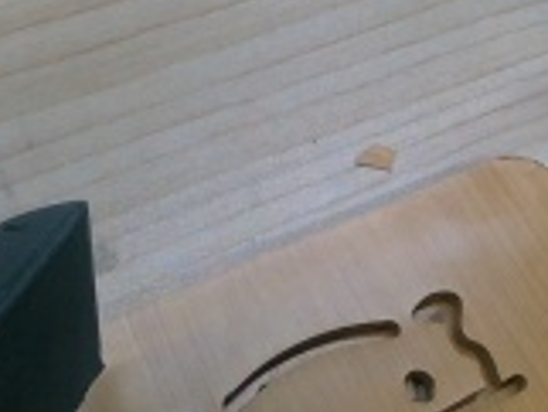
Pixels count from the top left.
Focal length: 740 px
### Estimate the distance from the camera to pixel (379,396).
Roughly 13.5 cm.

### Tell which is farther away: pixel (39,168) or pixel (22,342).
Pixel (39,168) is more distant.

### Taking depth into account, what's the distance between pixel (379,396) and pixel (22,342)?
Somewhere around 7.7 cm.

